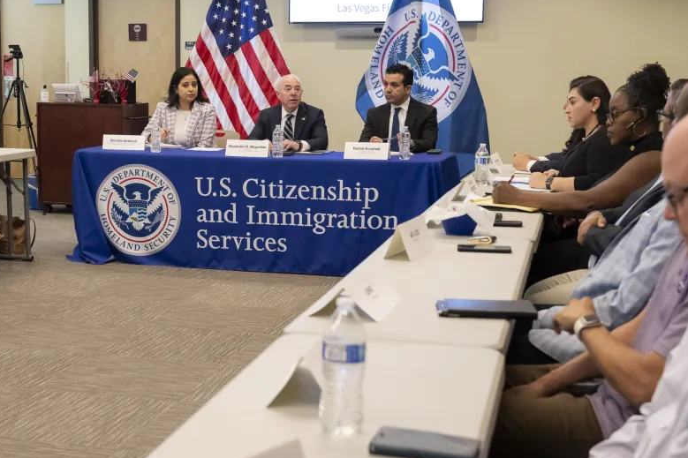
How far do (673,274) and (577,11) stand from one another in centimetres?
664

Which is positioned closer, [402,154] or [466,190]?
[466,190]

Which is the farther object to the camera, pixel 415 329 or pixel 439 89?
pixel 439 89

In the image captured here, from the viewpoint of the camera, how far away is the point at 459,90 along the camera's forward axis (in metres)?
7.34

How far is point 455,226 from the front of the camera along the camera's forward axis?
11.6 feet

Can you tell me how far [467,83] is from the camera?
24.0 ft

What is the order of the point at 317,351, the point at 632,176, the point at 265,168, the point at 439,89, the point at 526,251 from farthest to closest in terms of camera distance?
the point at 439,89 → the point at 265,168 → the point at 632,176 → the point at 526,251 → the point at 317,351

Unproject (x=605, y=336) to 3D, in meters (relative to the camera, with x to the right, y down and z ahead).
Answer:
(0.52, 0.22, 2.00)

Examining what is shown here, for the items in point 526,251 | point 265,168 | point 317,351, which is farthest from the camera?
point 265,168

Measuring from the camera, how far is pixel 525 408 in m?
2.15

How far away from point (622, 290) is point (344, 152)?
3631mm

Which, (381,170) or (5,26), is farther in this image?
(5,26)

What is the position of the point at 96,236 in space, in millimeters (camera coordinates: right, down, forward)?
(-1553, 48, 6052)

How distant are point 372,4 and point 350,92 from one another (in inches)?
30.5

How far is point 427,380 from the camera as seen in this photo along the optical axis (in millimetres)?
1803

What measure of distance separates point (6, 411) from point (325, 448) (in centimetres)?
222

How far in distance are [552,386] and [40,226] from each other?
19.3 feet

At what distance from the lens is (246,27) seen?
23.8 ft

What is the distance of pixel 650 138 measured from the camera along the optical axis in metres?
4.10

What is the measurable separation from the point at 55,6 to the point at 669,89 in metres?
7.77

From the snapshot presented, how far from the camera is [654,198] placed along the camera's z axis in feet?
9.69

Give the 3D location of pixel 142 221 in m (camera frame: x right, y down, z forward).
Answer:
(-1.24, -0.04, 5.97)

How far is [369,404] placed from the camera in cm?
165
